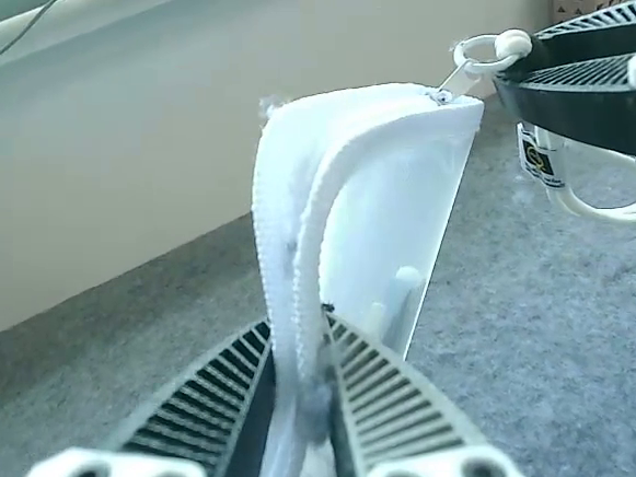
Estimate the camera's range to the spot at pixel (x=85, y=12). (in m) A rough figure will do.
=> 0.51
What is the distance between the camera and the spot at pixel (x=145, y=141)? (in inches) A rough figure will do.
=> 25
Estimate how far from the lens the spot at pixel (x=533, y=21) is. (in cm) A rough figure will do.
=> 84
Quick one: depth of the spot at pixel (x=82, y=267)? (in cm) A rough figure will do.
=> 66
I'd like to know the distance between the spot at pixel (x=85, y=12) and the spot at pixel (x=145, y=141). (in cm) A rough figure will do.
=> 16
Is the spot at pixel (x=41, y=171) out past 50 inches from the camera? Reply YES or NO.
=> NO
